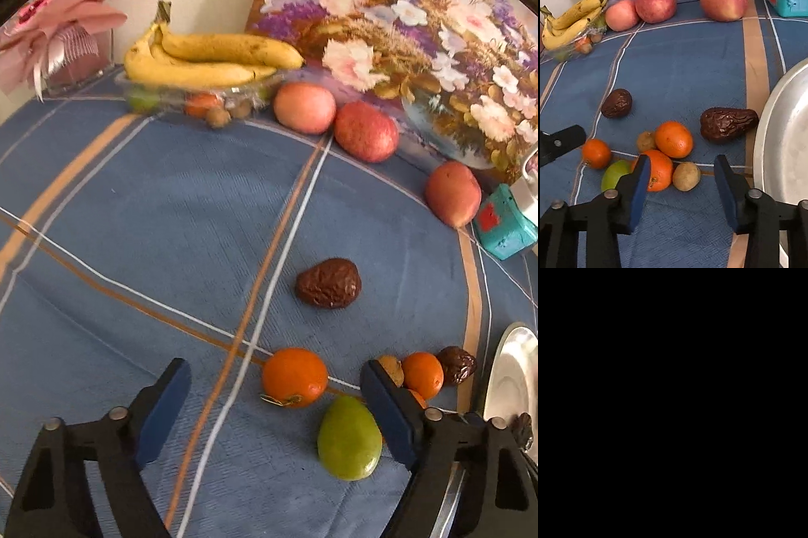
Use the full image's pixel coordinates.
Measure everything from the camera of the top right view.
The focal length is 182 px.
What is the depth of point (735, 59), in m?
0.207
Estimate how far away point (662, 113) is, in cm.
20.8
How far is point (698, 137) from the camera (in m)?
0.182
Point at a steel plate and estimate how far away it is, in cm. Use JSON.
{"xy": [785, 116], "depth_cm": 15.0}
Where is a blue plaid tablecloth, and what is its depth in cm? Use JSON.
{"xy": [682, 75], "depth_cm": 22.3}
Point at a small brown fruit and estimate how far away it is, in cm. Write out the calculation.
Pixel: (686, 176)
Endpoints: (672, 176), (701, 176)
Span in pixels = 701 - 672 = 29 px
Actual span: about 2.5 cm
Depth = focal length * actual span / span in pixels = 182 * 2.5 / 29 = 15.7 cm
